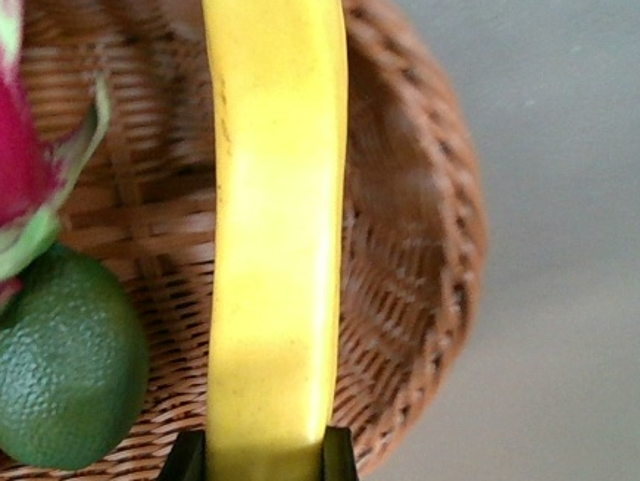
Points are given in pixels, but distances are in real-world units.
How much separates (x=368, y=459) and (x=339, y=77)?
0.157 m

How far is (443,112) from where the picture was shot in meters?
0.182

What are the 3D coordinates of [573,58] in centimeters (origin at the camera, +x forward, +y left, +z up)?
(25.7, -11.2, 8.1)

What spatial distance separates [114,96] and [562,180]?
0.675 ft

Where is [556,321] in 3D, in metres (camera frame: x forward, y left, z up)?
(0.303, -0.125, -0.043)

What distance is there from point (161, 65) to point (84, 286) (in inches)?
3.48

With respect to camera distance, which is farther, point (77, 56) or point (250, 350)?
point (77, 56)

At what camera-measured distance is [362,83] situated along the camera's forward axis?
189 millimetres

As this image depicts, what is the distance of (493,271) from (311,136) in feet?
0.593

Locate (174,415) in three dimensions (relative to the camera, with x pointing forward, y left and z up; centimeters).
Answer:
(25.5, 6.6, -8.0)

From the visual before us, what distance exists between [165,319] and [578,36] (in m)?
0.220

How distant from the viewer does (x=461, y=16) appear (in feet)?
0.798

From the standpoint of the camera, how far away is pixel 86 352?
0.636ft

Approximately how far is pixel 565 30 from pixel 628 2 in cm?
3.0

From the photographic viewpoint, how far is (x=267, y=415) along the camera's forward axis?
14.0 cm

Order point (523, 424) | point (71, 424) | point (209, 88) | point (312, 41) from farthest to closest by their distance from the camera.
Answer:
1. point (523, 424)
2. point (209, 88)
3. point (71, 424)
4. point (312, 41)

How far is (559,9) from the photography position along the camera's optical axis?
0.249 m

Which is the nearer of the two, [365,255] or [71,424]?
[71,424]

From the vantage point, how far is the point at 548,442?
329 mm

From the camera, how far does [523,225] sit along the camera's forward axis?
28.1 cm

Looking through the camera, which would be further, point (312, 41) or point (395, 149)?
point (395, 149)

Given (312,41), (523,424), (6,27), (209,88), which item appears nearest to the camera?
(312,41)

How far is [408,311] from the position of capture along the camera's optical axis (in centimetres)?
22.3
